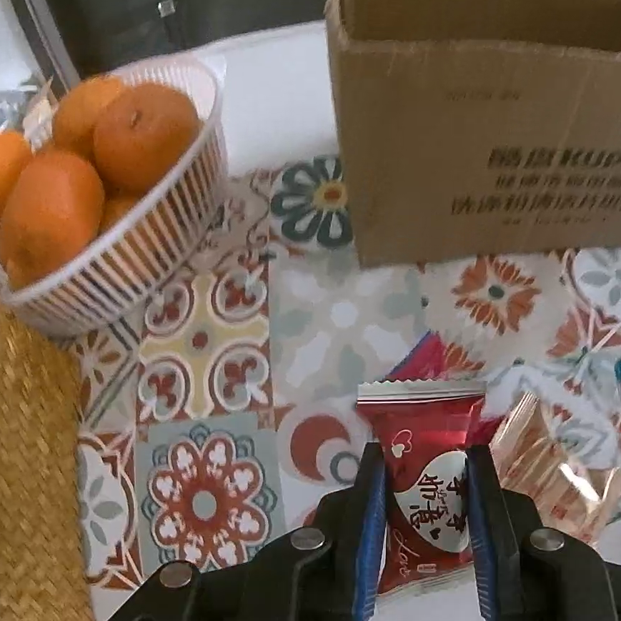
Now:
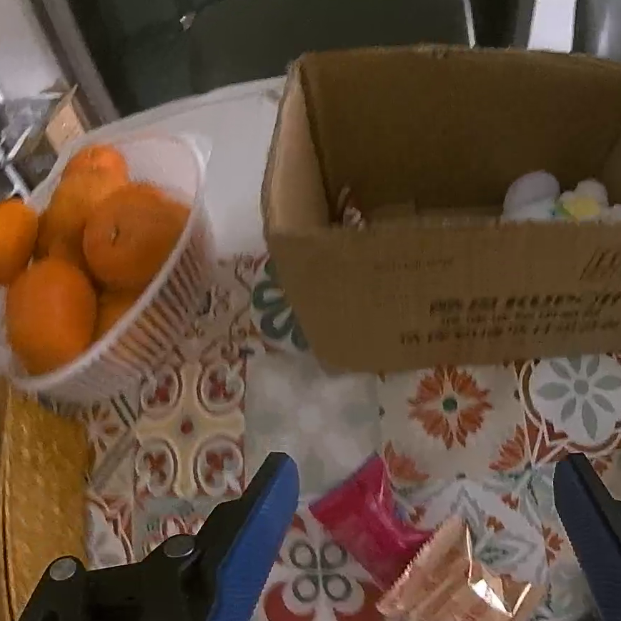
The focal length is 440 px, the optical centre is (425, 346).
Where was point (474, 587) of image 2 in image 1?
[563, 469]
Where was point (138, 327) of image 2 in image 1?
[148, 226]
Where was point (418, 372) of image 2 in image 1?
[459, 262]
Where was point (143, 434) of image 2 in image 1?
[148, 355]
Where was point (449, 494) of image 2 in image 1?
[508, 382]
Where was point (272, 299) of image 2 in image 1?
[292, 205]
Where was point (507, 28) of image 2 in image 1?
hidden
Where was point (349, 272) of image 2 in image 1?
[418, 102]
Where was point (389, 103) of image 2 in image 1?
[417, 7]
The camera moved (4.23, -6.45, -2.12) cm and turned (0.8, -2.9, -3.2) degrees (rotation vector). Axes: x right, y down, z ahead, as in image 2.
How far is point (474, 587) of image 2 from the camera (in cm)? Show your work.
Match in image 1: (563, 469)
Lens distortion: too large to triangulate
Estimated depth ~ 20.6 cm
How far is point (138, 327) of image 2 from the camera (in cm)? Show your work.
Match in image 1: (148, 226)
Lens distortion: too large to triangulate
Estimated depth ~ 24.3 cm
